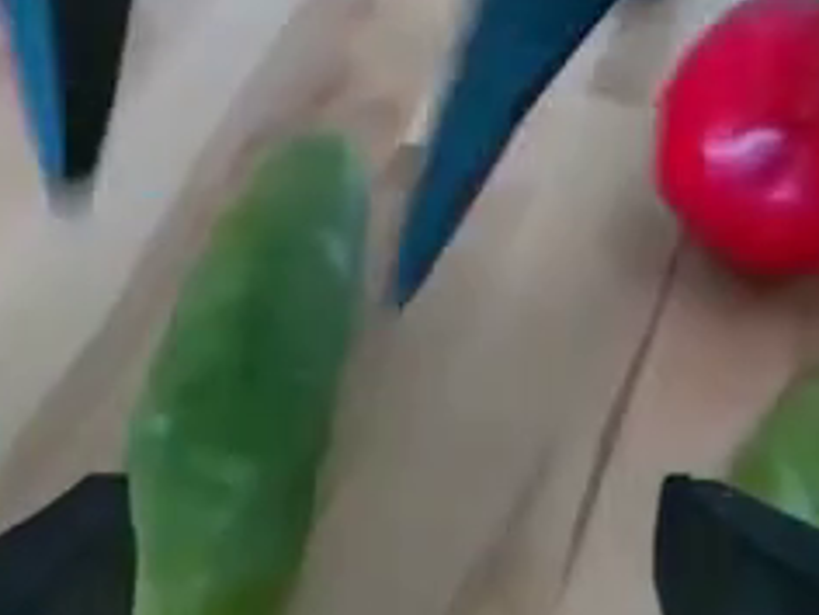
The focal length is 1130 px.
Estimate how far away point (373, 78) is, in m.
0.36
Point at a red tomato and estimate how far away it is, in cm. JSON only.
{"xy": [810, 109], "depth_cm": 25.6}
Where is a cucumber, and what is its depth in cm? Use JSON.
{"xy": [244, 370], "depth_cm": 23.3}
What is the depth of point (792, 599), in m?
0.08
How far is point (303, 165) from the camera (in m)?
0.29
